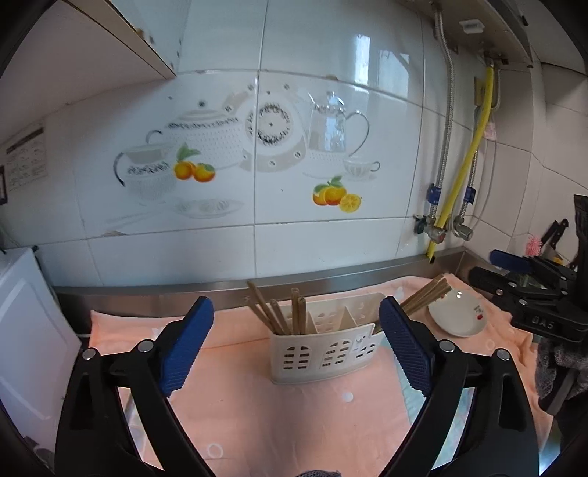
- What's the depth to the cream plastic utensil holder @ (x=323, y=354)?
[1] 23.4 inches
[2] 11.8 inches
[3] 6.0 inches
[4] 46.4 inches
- 2
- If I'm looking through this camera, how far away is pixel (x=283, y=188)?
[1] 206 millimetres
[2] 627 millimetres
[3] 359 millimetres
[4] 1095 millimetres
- 3
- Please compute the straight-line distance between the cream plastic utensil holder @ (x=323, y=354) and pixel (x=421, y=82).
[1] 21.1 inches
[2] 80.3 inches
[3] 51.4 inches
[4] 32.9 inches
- 1
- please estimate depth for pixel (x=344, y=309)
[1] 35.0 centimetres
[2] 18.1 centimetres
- 1
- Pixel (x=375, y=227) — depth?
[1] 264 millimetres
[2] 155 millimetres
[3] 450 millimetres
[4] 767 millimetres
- 3
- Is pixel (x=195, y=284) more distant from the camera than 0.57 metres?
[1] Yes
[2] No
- 2
